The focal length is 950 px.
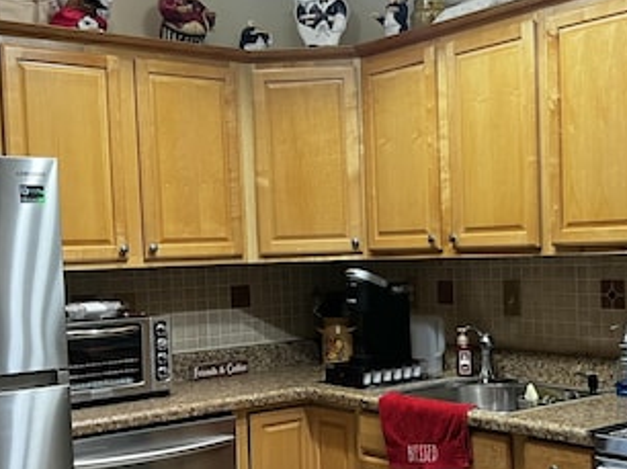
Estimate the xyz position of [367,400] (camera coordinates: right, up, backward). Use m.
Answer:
(0.18, -0.54, -3.07)

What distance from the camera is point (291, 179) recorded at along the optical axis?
143 inches

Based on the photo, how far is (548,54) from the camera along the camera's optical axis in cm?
283

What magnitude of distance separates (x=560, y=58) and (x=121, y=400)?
180cm

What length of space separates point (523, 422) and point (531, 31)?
1191mm

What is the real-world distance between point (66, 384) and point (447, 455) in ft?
3.63

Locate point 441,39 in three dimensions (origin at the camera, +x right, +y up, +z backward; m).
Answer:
(0.44, 0.66, -3.23)

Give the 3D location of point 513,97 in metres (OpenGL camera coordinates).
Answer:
(0.62, 0.43, -2.95)

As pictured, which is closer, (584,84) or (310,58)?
(584,84)

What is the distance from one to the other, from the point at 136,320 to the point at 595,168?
62.5 inches

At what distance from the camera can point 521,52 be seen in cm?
292

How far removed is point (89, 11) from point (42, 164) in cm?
93

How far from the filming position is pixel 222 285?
390 centimetres

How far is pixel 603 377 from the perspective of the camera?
9.92 feet

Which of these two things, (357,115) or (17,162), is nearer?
(17,162)

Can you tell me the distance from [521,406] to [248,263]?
1.17 metres

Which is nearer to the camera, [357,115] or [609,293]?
[609,293]

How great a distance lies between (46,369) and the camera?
106 inches

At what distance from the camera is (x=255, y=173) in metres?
3.63

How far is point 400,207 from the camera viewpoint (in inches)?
135

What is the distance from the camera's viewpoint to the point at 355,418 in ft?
10.4
